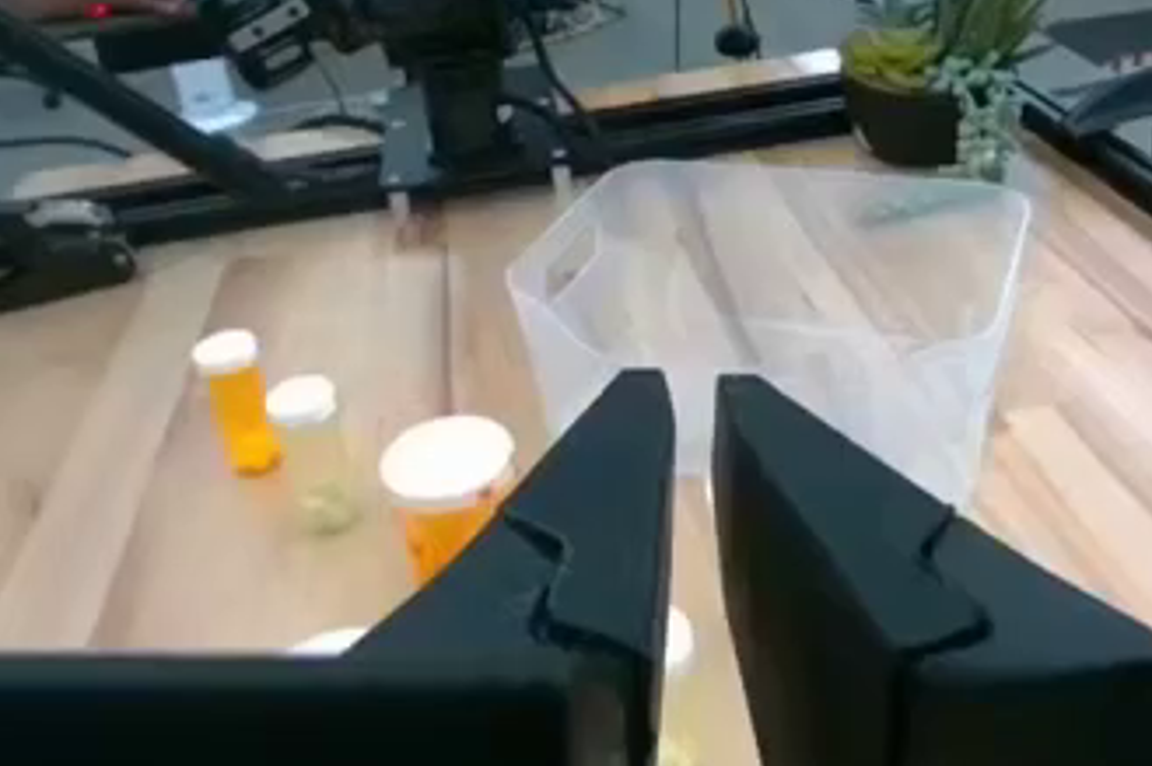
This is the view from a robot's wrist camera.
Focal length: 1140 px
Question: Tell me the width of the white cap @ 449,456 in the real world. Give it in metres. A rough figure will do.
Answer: The breadth of the white cap @ 449,456 is about 0.04 m.

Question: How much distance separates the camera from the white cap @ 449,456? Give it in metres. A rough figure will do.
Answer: The white cap @ 449,456 lies at roughly 0.38 m from the camera.

